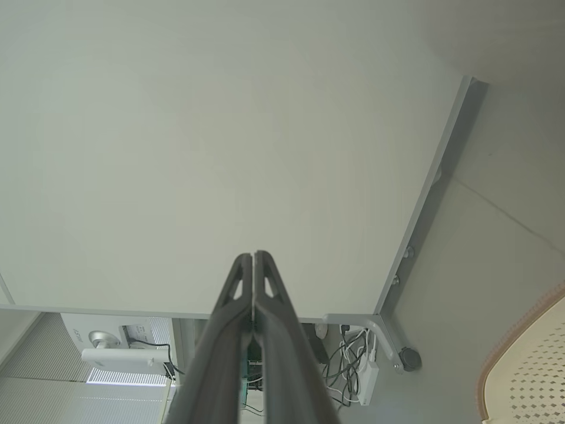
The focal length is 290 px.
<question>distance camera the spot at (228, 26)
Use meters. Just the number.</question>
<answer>0.574</answer>
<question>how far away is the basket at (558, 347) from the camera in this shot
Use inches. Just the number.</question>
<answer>16.2</answer>
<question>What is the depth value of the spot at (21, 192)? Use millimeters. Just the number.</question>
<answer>642</answer>
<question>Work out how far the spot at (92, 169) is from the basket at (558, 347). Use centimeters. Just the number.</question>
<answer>92.1</answer>
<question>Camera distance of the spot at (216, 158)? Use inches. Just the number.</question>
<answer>26.8</answer>
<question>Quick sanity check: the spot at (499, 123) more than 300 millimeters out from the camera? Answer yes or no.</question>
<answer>yes</answer>
